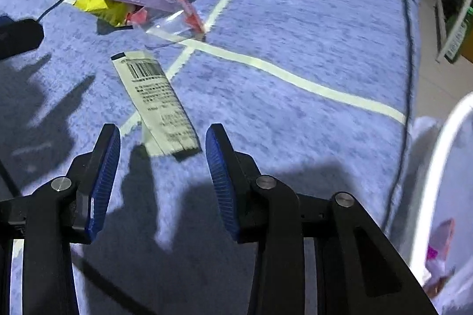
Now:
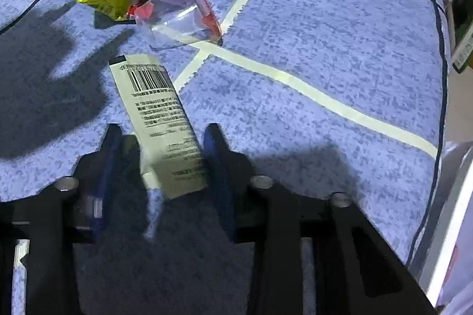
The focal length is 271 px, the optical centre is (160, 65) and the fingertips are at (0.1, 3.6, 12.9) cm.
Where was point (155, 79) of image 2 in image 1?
[150, 69]
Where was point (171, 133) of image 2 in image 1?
[164, 107]
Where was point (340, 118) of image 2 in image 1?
[308, 93]
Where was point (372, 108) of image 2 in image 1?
[338, 83]
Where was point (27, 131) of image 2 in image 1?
[43, 121]
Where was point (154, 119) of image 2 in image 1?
[150, 98]
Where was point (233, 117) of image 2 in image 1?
[215, 95]
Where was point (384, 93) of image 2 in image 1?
[349, 71]
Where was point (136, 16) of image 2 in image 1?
[132, 22]
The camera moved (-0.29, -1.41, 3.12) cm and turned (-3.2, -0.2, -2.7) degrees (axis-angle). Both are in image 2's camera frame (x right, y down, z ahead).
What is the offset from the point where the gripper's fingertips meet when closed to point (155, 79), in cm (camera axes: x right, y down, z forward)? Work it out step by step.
Match in image 1: (150, 69)
Lens distortion: small
With the camera's turn undone = (150, 69) rotated by (3.2, 0.2, 2.7) degrees = (151, 53)
Disparity in y = 53 - 79 = -26 px
Pixels from centre = 53 - 65 = -12 px
Depth = (focal length * move down - pixels from centre * move ahead) / disparity = (271 * (-1.41) - (-12) * 3.12) / (-26) = (-382.11 - (-37.44)) / (-26) = -344.67 / (-26) = 13.3 cm
Right of the camera = (x - centre x) * depth / focal length = (155 - 160) * 13.3 / 271 = -0.2 cm
Down from the camera = (y - centre y) * depth / focal length = (79 - 65) * 13.3 / 271 = 0.7 cm
Offset = (right, down, depth) - fingertips = (-0.2, 0.7, 13.3) - (0.1, 3.6, 12.9) = (-0.3, -2.9, 0.4) cm
If I closed now, would that point be between the fingertips? no
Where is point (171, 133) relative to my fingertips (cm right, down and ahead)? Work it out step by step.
Match in image 1: (164, 107)
Lens distortion: small
With the camera's turn undone = (164, 107) rotated by (3.2, 0.2, 2.7) degrees = (163, 92)
Disparity in y = 92 - 133 = -41 px
Pixels from centre = 92 - 65 = 27 px
Depth = (focal length * move down - pixels from centre * move ahead) / disparity = (271 * (-1.41) - 27 * 3.12) / (-41) = (-382.11 - 84.24) / (-41) = -466.35 / (-41) = 11.4 cm
Right of the camera = (x - centre x) * depth / focal length = (171 - 160) * 11.4 / 271 = 0.5 cm
Down from the camera = (y - centre y) * depth / focal length = (133 - 65) * 11.4 / 271 = 2.9 cm
Offset = (right, down, depth) - fingertips = (0.5, 2.9, 11.4) - (0.1, 3.6, 12.9) = (0.4, -0.7, -1.5) cm
If I closed now, would that point be between the fingertips? maybe
